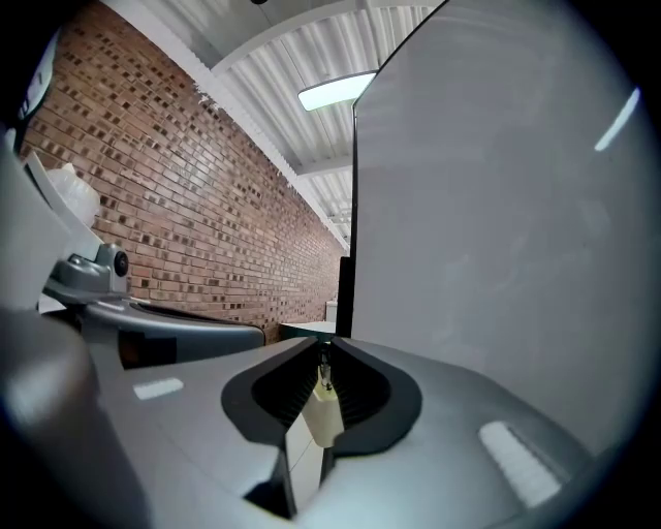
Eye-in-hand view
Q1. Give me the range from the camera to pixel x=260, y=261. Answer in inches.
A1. 59.8 inches

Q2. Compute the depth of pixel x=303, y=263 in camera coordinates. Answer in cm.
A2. 235.4 centimetres

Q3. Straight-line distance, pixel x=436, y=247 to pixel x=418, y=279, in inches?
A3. 1.7 inches

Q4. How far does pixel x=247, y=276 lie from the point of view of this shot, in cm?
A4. 134.7 centimetres

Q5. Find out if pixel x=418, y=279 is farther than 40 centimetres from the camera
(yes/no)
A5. No

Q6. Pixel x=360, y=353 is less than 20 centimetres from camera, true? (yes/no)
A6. Yes

